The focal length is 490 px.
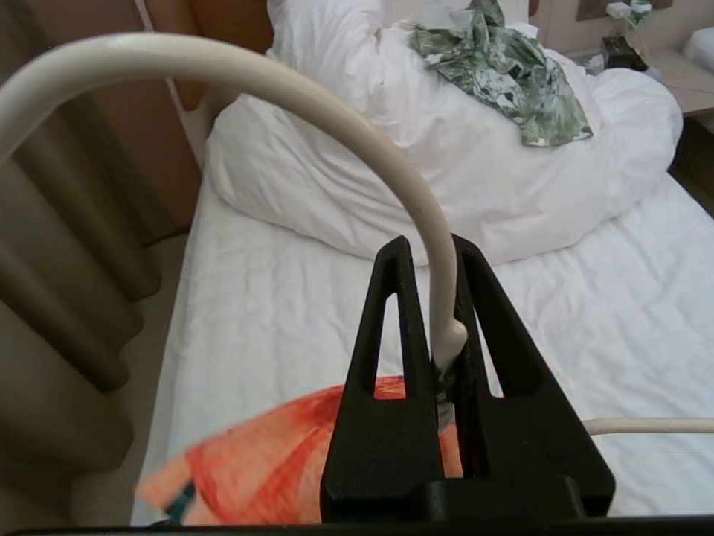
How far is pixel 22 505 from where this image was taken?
3.658 feet

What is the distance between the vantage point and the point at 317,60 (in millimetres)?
933

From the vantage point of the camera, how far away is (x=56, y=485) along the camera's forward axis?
1.296 meters

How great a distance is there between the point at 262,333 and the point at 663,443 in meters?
0.706

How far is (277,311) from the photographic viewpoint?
0.995 metres

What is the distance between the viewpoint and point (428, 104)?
2.973 feet

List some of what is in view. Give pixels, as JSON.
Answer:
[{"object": "hanger", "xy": [354, 118]}, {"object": "shirt", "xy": [265, 461]}]

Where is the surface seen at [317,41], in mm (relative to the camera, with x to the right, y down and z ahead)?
(-73, -431, 934)

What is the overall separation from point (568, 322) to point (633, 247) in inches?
10.12

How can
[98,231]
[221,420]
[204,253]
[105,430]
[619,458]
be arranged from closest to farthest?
[619,458], [221,420], [204,253], [105,430], [98,231]

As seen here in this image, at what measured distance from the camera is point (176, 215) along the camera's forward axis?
211.8 centimetres

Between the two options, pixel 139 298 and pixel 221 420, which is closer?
pixel 221 420

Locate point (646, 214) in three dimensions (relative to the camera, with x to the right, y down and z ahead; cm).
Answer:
(64.2, -11.8, 103.7)

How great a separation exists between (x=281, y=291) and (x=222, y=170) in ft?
1.278

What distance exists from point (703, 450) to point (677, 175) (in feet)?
5.395

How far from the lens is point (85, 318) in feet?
5.159

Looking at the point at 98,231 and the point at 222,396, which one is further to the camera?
the point at 98,231

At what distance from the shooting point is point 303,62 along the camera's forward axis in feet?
3.140
